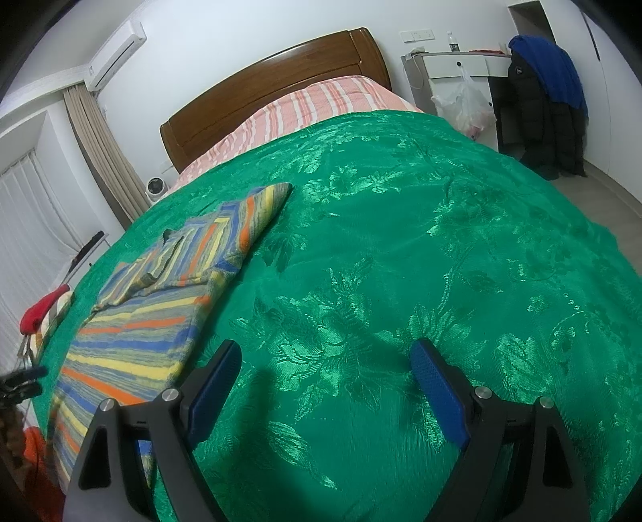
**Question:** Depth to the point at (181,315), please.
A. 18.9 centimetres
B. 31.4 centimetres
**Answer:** A.

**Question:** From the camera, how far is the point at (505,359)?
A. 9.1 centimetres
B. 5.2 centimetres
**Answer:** A.

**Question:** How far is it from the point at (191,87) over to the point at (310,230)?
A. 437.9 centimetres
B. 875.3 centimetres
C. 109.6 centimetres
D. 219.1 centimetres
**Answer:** D.

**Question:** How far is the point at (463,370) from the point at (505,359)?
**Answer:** 2.3 centimetres

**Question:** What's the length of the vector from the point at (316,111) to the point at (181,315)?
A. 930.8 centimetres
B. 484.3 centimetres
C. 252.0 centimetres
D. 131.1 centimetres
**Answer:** D.

